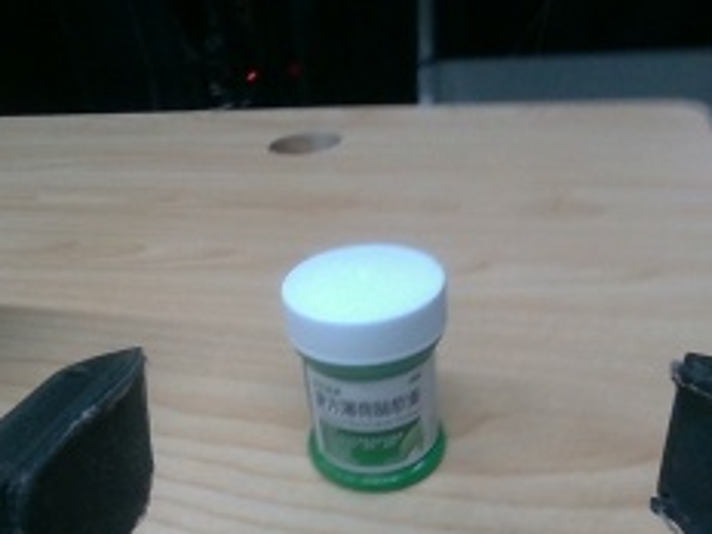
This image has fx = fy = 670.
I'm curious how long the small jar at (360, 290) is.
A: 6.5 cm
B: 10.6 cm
A
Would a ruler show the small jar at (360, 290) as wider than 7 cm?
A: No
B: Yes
A
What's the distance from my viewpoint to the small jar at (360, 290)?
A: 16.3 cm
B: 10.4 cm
A
